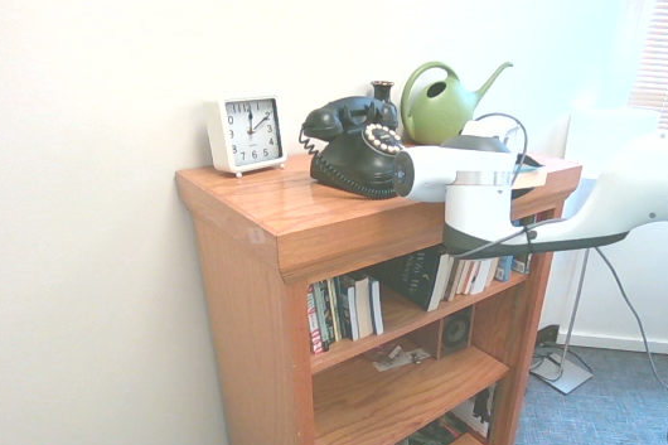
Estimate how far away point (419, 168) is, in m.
0.732
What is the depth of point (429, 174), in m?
0.731
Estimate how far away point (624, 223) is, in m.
0.629
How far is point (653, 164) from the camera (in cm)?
58.4
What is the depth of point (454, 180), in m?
0.724
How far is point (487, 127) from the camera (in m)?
0.818
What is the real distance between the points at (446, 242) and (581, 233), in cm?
18.8
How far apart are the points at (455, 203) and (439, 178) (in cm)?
4.3
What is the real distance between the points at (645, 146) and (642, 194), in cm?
5.5
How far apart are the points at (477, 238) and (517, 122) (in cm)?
26.1
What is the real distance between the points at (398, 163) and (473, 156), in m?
0.119
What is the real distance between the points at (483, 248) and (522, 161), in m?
0.292
